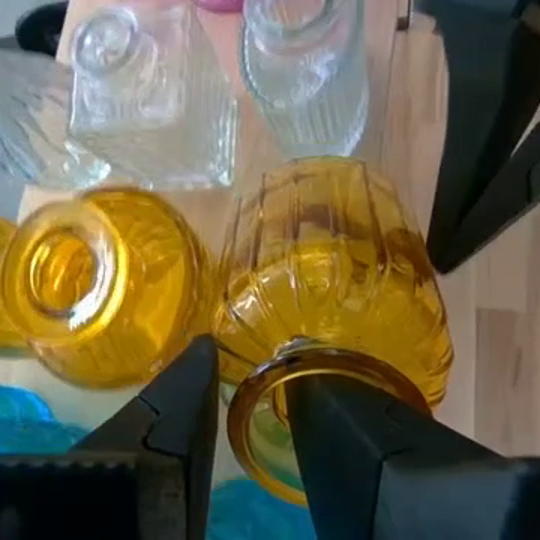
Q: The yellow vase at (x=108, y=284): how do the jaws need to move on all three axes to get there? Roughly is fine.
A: 4 centimetres left, 0 centimetres up and 4 centimetres forward
